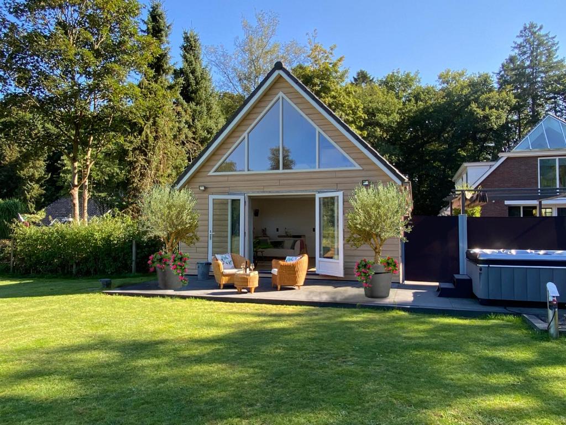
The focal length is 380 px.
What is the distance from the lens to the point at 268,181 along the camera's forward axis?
10500 mm

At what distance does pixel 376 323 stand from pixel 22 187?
3758 cm

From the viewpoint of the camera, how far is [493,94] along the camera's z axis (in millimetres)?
28828

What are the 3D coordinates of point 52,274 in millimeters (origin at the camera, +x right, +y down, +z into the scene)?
(-7550, 2021, 12594)

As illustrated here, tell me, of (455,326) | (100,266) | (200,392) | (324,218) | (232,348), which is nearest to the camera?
(200,392)

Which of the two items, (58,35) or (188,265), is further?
(58,35)

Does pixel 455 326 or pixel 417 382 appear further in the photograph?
pixel 455 326

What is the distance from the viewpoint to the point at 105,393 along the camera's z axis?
3.42 meters

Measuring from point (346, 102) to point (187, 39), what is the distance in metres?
11.0

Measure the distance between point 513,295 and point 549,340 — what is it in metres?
1.88

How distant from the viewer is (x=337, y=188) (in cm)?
987

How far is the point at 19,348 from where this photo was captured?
4793mm

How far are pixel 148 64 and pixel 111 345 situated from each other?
17474 mm

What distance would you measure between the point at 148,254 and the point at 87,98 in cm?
751

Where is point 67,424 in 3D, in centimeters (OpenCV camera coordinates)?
(-161, 159, 288)

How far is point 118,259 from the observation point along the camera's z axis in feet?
40.2

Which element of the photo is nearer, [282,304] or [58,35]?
[282,304]

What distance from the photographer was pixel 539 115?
106 feet

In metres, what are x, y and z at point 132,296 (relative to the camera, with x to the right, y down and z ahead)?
(-3.28, 1.83, 8.40)

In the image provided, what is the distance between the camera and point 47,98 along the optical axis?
1486 cm

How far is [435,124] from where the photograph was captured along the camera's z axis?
30.4 metres

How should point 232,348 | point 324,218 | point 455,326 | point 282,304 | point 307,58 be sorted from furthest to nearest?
point 307,58
point 324,218
point 282,304
point 455,326
point 232,348

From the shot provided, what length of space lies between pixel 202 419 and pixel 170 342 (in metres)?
2.16
